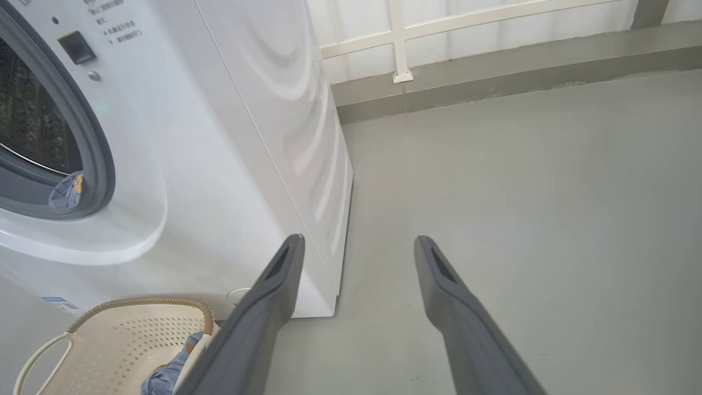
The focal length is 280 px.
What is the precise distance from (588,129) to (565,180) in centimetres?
22.5

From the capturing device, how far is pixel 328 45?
0.969 meters

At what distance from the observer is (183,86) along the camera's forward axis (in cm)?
21.5

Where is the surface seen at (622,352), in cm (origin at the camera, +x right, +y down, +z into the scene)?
(34.8, 20.0, 34.5)

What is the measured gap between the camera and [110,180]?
1.032 ft

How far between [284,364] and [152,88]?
1.377 ft

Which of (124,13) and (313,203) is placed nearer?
(124,13)

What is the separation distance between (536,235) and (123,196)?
2.087ft

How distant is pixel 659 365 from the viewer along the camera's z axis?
323 millimetres

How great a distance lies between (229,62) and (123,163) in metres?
0.164

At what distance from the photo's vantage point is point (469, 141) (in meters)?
0.773

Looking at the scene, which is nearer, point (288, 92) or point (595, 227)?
point (288, 92)

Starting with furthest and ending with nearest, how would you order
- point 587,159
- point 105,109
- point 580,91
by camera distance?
point 580,91 → point 587,159 → point 105,109

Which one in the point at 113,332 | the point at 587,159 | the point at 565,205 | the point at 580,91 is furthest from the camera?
the point at 580,91

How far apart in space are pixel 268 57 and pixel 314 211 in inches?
8.48

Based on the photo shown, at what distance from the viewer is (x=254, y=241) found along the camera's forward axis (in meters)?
0.337

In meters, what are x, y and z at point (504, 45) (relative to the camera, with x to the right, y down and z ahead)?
(0.568, -0.560, 1.024)

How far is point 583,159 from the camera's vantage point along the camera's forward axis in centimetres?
61.6

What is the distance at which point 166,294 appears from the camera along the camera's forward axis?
1.470ft

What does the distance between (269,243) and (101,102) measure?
0.211 metres

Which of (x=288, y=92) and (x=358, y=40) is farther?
(x=358, y=40)

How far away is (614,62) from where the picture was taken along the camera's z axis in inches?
31.90

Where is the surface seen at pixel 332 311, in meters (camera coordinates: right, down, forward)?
(-0.029, 0.183, 0.453)
